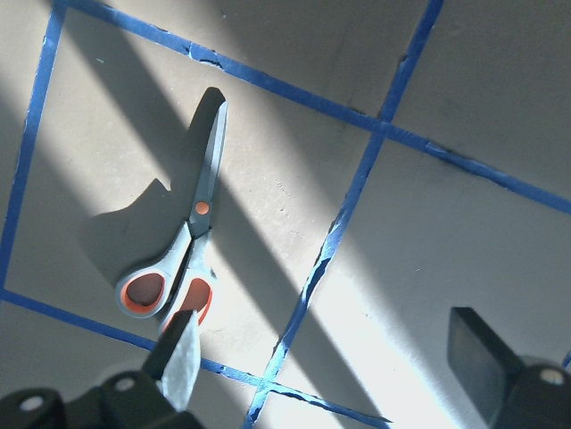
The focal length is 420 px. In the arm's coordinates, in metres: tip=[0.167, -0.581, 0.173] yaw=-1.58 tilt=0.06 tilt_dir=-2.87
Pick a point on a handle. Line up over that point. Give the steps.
Handle: at (144, 290)
Going straight down, the gripper lands at: (308, 207)
Error right in the image ≈ -0.128 m
Error up in the image ≈ -0.059 m
Image right, in the arm's axes = (cos(yaw), sin(yaw)) = (cos(-1.58), sin(-1.58)) = (-0.009, -1.000)
Image up, in the arm's axes = (-sin(yaw), cos(yaw)) = (1.000, -0.009)
Move = error right × image right + error up × image up = -0.128 × (-0.009, -1.000) + (-0.059) × (1.000, -0.009) = (-0.058, 0.129) m
New position = tip + move = (0.167, -0.581) + (-0.058, 0.129) = (0.109, -0.452) m
Length of the move = √((-0.058)² + 0.129²) = 0.141 m
Lined up to begin with (within 0.02 m)? 0.141 ≥ 0.02, so no
